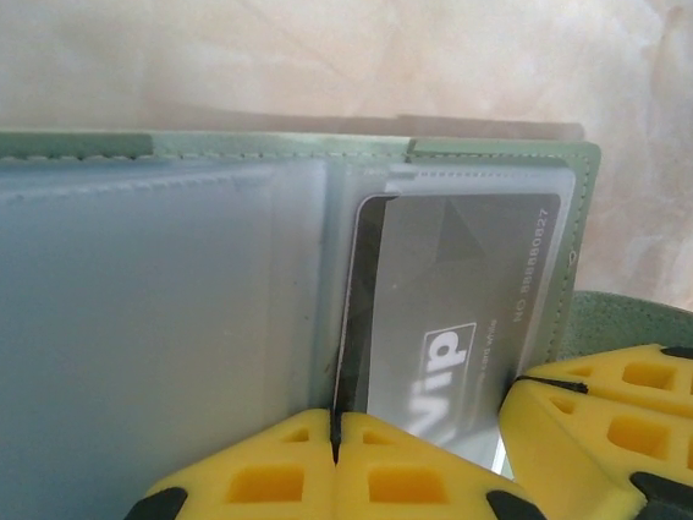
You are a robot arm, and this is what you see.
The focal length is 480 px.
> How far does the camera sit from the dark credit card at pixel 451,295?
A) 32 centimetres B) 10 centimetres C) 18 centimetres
B) 10 centimetres
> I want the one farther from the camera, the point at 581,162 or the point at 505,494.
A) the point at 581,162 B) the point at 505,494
A) the point at 581,162
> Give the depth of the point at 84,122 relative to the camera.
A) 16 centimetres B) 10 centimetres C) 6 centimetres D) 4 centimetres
C) 6 centimetres
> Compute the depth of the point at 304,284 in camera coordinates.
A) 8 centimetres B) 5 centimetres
A) 8 centimetres
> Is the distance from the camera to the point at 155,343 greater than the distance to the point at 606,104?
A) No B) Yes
A) No
